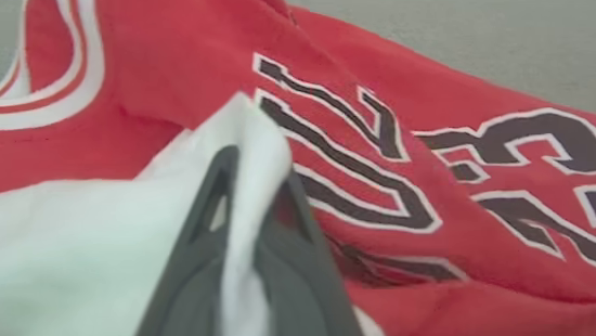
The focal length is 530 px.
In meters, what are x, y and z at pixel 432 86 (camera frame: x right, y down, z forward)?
(0.062, -0.038, 0.246)

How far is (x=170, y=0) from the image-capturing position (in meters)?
0.153

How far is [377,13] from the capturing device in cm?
38.8

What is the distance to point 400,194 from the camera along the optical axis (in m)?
0.167

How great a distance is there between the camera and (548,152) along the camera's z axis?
22.2 cm

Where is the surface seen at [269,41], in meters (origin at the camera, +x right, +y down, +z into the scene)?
(-0.009, -0.042, 0.170)

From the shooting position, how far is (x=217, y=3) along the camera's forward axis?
0.163 meters

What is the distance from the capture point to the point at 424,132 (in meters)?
0.229

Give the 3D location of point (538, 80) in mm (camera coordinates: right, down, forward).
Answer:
(150, -55, 340)

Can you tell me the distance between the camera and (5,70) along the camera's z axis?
0.738 feet

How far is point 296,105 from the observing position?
0.530ft

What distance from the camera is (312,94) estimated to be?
0.552 ft
